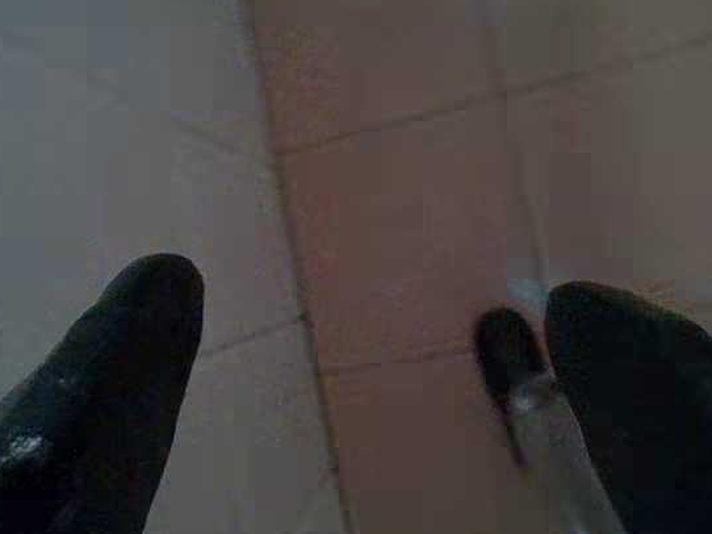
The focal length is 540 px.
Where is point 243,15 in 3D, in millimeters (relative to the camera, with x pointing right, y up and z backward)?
(-144, 322, -668)

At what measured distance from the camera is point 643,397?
75 mm

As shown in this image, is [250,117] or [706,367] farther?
[250,117]

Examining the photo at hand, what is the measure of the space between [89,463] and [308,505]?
61.8 cm

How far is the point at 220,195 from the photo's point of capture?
59.1 centimetres

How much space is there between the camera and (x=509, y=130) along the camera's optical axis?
626mm

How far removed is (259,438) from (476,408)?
0.260 m

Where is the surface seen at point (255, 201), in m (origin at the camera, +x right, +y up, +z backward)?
(-0.126, 0.082, -0.664)

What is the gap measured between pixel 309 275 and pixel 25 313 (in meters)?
0.402

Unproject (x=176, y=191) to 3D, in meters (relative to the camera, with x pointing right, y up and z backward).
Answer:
(-0.161, 0.068, -0.473)

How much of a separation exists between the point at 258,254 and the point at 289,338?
0.112 m

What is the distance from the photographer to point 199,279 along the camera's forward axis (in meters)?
0.101

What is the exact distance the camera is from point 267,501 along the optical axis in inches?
20.57

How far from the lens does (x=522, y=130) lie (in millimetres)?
623

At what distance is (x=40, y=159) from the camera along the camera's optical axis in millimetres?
319

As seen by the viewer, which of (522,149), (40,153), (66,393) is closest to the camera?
(66,393)

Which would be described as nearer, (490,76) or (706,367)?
(706,367)

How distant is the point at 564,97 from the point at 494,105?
7.8 cm

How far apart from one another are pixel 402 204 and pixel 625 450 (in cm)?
58.1

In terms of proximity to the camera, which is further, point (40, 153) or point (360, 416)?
point (360, 416)

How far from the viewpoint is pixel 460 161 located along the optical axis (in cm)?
63.8

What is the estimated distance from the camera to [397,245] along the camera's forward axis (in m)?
0.653

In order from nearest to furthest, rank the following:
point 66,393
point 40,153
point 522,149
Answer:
1. point 66,393
2. point 40,153
3. point 522,149
